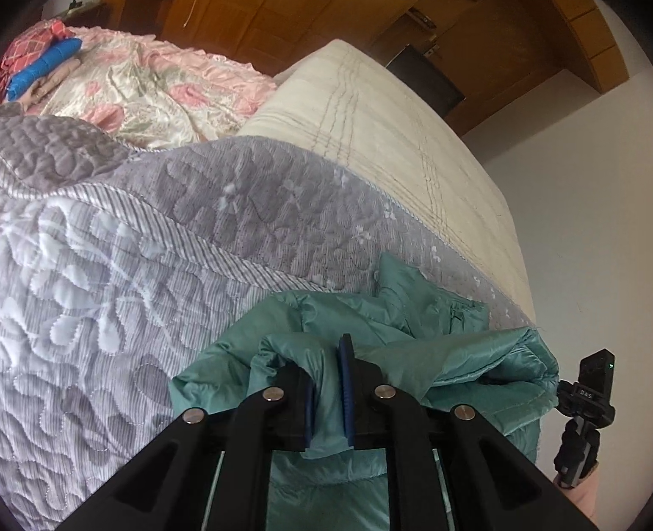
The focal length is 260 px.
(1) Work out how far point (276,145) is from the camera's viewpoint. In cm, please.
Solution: About 20.9 cm from the camera.
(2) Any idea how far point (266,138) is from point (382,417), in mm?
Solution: Roughly 226 mm in a straight line.
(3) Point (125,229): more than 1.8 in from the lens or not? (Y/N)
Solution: Y
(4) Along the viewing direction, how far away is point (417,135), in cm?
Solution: About 54.6 cm.
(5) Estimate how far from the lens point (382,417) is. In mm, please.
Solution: About 69 mm from the camera.
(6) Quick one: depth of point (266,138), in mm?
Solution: Maybe 210 mm.
